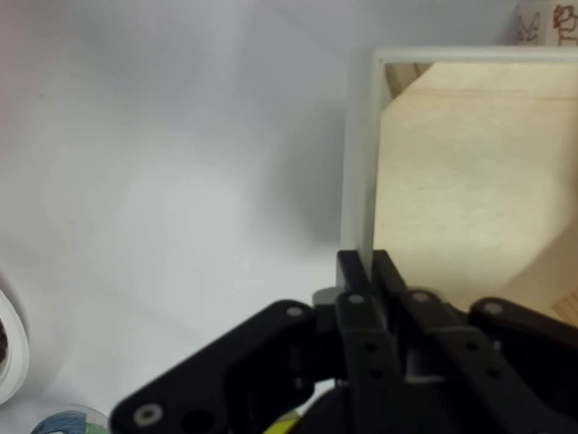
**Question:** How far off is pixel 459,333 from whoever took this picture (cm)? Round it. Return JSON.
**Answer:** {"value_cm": 10}

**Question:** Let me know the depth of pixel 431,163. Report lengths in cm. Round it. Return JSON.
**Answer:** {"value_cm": 21}

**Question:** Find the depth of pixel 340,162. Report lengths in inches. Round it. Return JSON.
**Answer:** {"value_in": 9}

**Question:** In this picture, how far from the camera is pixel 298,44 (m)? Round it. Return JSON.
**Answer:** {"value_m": 0.21}

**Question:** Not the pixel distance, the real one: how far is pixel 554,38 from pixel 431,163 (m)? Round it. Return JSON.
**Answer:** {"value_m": 0.07}

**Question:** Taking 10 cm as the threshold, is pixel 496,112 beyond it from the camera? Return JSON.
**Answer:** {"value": true}

